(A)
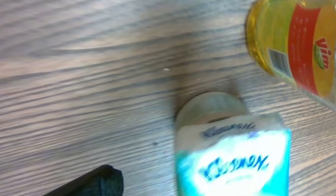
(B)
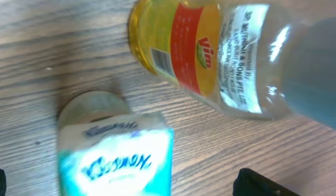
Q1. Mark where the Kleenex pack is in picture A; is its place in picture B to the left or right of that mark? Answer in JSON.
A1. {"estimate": "left"}

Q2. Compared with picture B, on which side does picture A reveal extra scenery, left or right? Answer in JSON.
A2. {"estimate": "left"}

